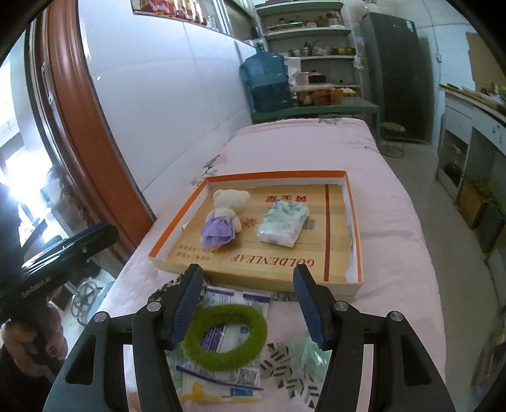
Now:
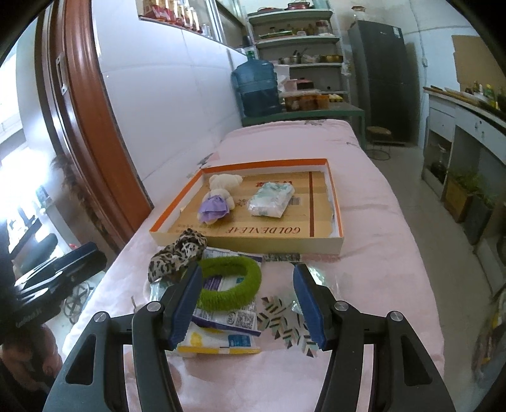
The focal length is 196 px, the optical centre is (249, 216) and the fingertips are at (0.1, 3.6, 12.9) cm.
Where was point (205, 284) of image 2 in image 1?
[206, 335]
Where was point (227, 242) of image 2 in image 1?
[232, 278]
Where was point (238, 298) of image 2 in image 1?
[240, 361]
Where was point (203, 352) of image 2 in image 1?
[205, 400]
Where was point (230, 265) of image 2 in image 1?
[233, 315]
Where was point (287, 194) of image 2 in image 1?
[301, 217]
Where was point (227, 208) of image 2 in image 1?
[232, 232]
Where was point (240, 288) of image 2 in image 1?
[242, 351]
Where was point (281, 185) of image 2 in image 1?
[294, 205]
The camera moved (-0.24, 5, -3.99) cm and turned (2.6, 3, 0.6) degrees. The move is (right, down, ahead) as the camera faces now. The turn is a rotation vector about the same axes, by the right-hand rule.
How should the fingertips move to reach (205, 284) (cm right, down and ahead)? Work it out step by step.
Match in image 1: (206, 335)
Lens distortion: too large to triangulate
Depth ≈ 18.9 cm
Right of the camera ≈ -4.5 cm
Down from the camera ≈ 6.9 cm
From the fingertips = (right, down, depth) - fingertips = (-4.5, 6.9, 18.9) - (0.1, 3.6, 12.9) = (-4.6, 3.3, 6.0) cm
Between the fingers? no
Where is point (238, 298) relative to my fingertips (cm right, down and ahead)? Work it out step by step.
Match in image 1: (240, 361)
Lens distortion: too large to triangulate
Depth ≈ 15.8 cm
Right of the camera ≈ -0.9 cm
Down from the camera ≈ 7.0 cm
From the fingertips = (right, down, depth) - fingertips = (-0.9, 7.0, 15.8) - (0.1, 3.6, 12.9) = (-1.0, 3.4, 2.9) cm
Between the fingers? no
